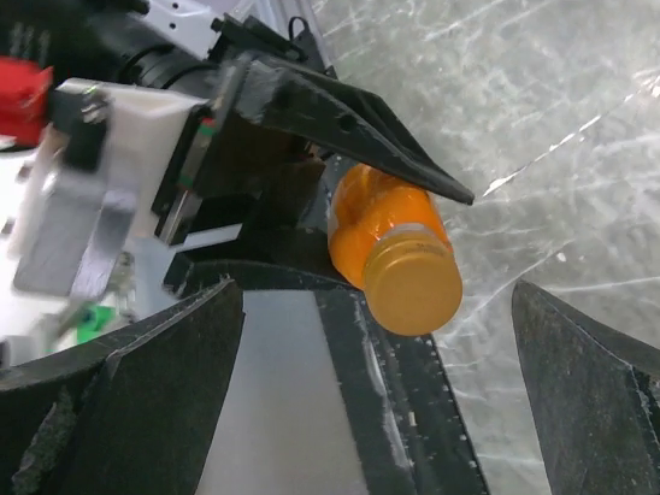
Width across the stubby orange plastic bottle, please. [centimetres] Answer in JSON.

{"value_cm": 5.2}

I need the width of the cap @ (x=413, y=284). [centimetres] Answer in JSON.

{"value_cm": 3.8}

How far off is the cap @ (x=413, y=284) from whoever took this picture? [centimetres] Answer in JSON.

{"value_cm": 18.9}

